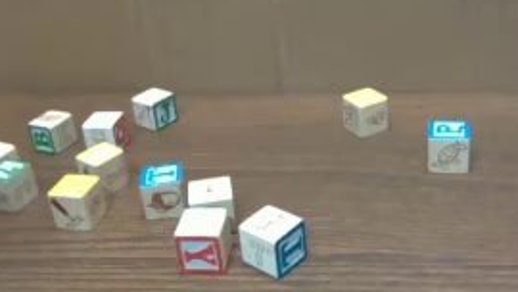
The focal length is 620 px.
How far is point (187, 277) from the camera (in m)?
0.401
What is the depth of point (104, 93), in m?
0.731
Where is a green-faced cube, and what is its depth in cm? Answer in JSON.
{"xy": [52, 129], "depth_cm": 57.5}
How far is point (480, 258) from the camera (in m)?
0.382
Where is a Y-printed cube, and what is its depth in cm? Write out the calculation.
Position in the image: (273, 227)
Edges: (273, 206), (273, 275)
Size in the image = 275 - 206 = 69 px
Physical size ≈ 4.3 cm
Distance = focal length · physical size / size in the image = 620 · 4.3 / 69 = 38.6 cm
